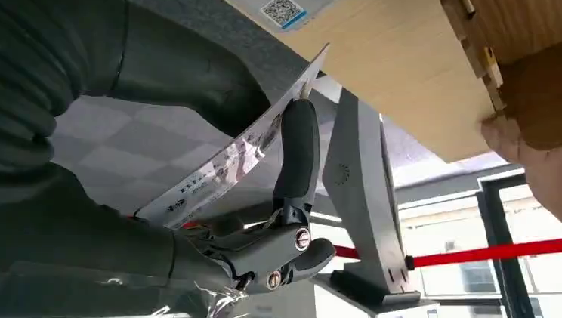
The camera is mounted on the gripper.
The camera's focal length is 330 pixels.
Query: Quick one: the square code sticker at 291,4 or the spot at pixel 512,310, which is farther out from the camera?
Result: the spot at pixel 512,310
Query: Quick one: the spot at pixel 186,130 or the spot at pixel 557,104, which is farther out from the camera?
Result: the spot at pixel 186,130
Query: Quick one: the spot at pixel 531,2 or the spot at pixel 252,32, which is farther out from the camera?
Result: the spot at pixel 252,32
